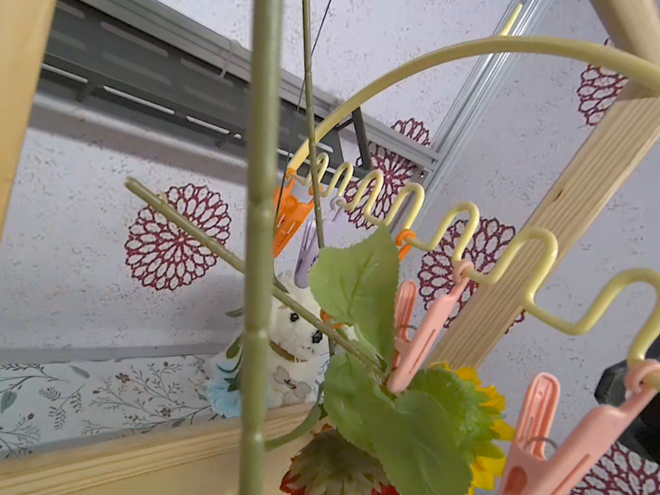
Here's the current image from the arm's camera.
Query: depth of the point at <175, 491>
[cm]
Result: 46.3 cm
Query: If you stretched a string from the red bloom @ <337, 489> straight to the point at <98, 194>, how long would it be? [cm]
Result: 40.1 cm
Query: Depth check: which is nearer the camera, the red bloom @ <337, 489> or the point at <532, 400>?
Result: the point at <532, 400>
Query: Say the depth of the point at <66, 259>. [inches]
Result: 20.6 in
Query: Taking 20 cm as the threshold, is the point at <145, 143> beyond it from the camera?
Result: yep
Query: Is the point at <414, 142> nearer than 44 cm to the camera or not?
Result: nope
